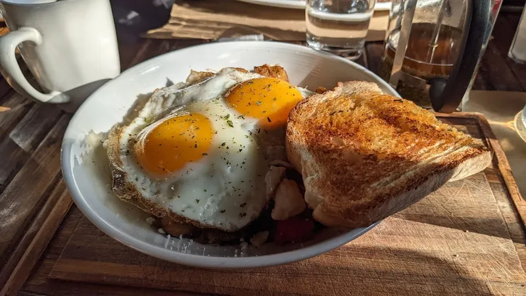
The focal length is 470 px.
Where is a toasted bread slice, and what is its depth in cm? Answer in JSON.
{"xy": [373, 152], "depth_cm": 28.2}
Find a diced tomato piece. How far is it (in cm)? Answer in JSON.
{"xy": [294, 230], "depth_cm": 26.8}
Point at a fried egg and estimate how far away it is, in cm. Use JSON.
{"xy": [208, 146], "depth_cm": 29.4}
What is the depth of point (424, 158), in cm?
27.8
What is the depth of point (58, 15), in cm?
31.6
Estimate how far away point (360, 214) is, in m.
0.25
